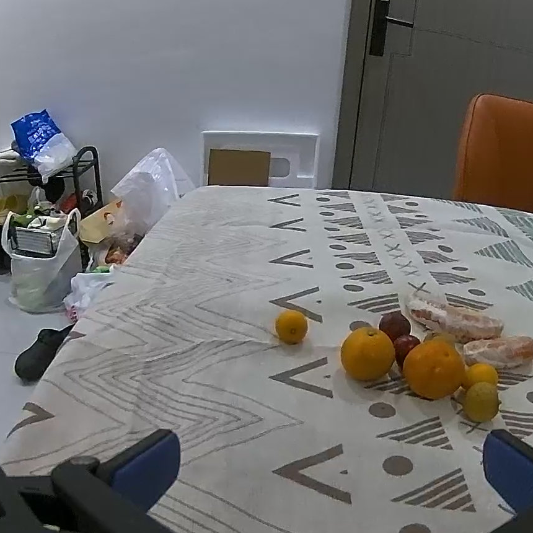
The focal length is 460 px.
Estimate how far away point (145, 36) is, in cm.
141.4
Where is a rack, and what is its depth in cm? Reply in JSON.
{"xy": [85, 160], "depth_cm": 162.0}
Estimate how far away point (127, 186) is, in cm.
155.3
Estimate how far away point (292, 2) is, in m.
1.398
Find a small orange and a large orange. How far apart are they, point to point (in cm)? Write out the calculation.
Small orange: pixel (367, 350), depth ~ 31.7 cm
Large orange: pixel (432, 367), depth ~ 30.5 cm
Offset across the image ~ 4.5 cm
Depth offset = 31.7 - 30.5 = 1.2 cm
Total distance = sqrt(offset across the image**2 + depth offset**2) = sqrt(4.5**2 + 1.2**2) = 4.7 cm
